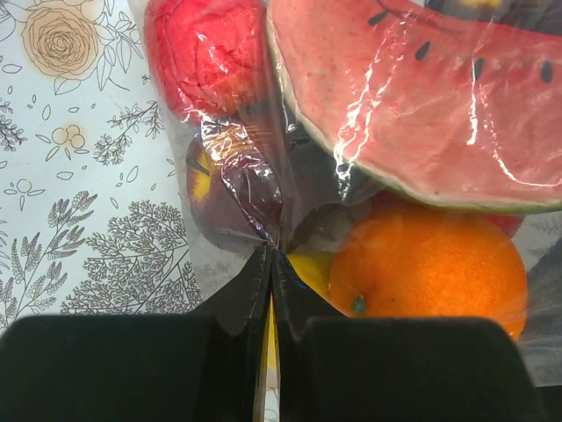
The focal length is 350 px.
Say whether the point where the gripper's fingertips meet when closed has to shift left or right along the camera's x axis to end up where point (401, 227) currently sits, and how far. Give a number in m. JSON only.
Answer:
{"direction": "right", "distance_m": 0.050}

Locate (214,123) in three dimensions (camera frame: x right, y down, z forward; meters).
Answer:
(-0.026, -0.039, 0.150)

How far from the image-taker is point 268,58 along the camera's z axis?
13.2 centimetres

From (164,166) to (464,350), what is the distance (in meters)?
0.201

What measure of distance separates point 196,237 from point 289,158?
106 mm

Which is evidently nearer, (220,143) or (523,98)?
(523,98)

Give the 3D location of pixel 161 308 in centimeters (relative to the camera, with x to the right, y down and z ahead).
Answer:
(-7.4, 6.2, 22.5)

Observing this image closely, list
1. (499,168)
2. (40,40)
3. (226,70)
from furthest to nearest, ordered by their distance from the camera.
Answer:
(40,40) > (226,70) > (499,168)

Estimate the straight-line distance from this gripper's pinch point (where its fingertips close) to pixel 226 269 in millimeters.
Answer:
83

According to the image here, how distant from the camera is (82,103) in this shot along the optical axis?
19.6 centimetres

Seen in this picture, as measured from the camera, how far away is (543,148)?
10.3cm

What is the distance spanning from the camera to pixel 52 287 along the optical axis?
0.213 m

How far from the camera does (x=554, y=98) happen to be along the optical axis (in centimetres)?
10.4

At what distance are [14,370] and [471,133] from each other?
12.4 cm

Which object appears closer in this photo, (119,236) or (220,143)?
(220,143)

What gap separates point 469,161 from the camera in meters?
0.108

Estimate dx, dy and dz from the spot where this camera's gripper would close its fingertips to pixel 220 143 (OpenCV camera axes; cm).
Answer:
(-2.2, -4.9, 0.4)

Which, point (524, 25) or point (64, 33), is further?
point (64, 33)

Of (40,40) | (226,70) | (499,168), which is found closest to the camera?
(499,168)

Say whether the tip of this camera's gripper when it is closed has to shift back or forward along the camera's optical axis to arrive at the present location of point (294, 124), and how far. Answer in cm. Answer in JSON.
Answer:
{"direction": "back", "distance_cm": 2.0}

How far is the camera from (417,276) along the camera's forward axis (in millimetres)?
124

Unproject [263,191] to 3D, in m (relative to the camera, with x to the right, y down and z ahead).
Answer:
(-0.004, -0.010, 0.147)

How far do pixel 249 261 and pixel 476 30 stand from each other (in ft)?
0.355

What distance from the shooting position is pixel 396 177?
11.4cm

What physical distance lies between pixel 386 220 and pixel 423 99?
0.046m

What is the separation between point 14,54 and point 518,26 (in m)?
0.235

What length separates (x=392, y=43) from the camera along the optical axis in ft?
0.380
